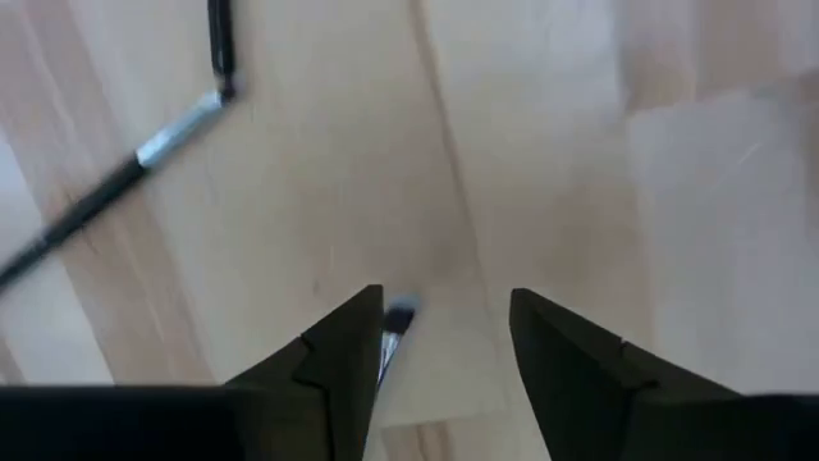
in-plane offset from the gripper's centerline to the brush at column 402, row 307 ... Left by 0.5 in / down by 0.3 in.
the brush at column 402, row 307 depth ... 4.8 in.
